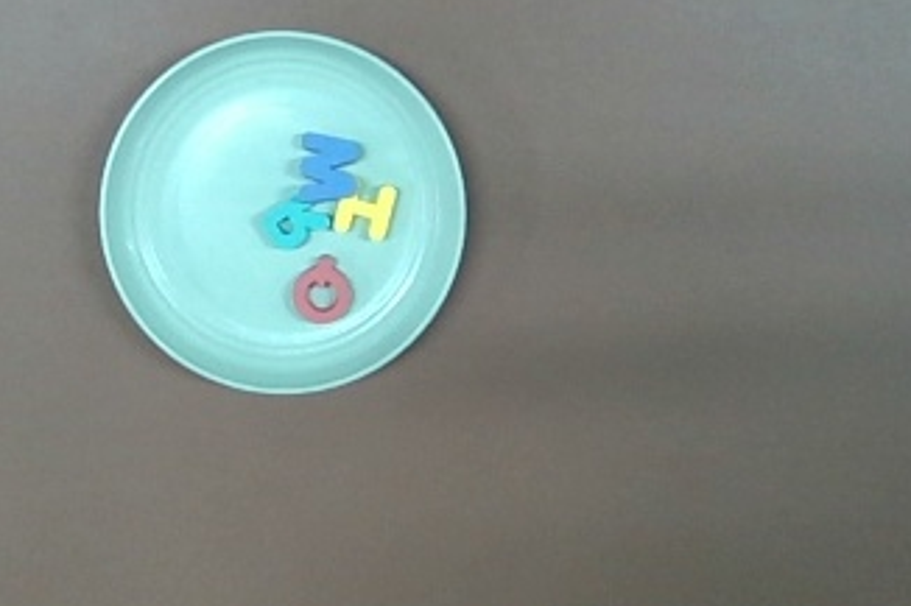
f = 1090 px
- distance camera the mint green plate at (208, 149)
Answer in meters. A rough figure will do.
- It's 0.61 m away.
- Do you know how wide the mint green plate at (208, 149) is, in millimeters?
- Approximately 198 mm.
